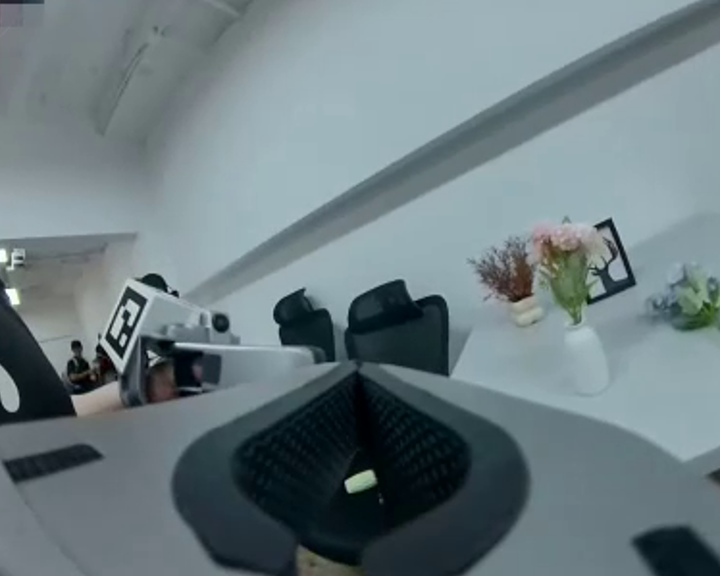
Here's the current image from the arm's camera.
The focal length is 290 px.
Q: Report the depth value at the vase near <586, 357>. In centimetres, please. No need to be exact. Answer in JSON.
A: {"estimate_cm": 39}
Q: Distance from the spot at pixel <605, 110> to the vase near <586, 357>? In centimetres, please. No need to be exact. Answer in JSON.
A: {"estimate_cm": 107}
Q: From this vantage point, how far off is the spot at pixel <605, 110>? In centimetres, please. No need to be exact. Answer in JSON.
A: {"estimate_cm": 79}
Q: Can you tell how far the spot at pixel <220, 66> is from the camera? In centimetres, please. No need to be exact. Answer in JSON.
A: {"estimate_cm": 156}
